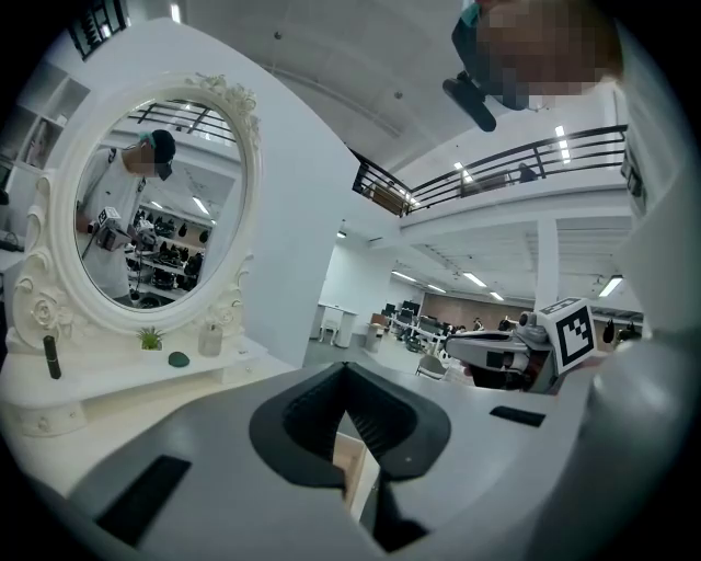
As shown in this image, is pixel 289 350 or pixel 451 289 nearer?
pixel 289 350

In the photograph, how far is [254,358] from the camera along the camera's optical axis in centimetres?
47.4

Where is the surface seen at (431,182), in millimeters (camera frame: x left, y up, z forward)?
(-1693, 2022, 2892)

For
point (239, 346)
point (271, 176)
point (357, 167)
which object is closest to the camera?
point (239, 346)

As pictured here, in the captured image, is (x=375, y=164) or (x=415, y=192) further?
(x=415, y=192)

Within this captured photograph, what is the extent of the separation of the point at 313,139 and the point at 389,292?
4181 millimetres

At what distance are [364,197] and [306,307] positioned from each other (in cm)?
249.3

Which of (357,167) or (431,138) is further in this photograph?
(431,138)

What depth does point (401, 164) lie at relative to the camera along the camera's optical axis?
3.778 meters

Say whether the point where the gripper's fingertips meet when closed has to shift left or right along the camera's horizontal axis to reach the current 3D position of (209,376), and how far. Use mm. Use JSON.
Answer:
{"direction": "left", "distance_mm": 433}

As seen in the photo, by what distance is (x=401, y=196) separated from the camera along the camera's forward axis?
3.321 metres

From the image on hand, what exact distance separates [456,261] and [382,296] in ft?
6.932

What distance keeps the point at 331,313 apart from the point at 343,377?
3343mm

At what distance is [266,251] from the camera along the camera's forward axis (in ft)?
2.501

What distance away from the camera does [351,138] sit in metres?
3.733

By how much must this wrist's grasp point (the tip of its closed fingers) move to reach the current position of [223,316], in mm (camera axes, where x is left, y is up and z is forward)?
(407, -60, 345)

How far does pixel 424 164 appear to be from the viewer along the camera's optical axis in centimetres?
353.8

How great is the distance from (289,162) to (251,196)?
489mm

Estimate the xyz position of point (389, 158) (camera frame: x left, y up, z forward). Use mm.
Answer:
(-1133, 3387, 3884)

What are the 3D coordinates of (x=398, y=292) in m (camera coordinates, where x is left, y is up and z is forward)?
(-1.447, -0.319, 4.679)

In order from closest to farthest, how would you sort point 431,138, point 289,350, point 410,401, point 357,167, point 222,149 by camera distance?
point 410,401, point 289,350, point 357,167, point 222,149, point 431,138

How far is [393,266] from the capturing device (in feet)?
14.844

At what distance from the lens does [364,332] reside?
4263mm

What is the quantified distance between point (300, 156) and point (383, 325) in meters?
4.115

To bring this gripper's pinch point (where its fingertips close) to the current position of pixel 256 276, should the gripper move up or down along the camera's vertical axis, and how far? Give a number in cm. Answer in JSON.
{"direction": "up", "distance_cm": 7.5}

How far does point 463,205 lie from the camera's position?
1936mm

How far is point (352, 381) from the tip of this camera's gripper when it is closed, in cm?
2.0
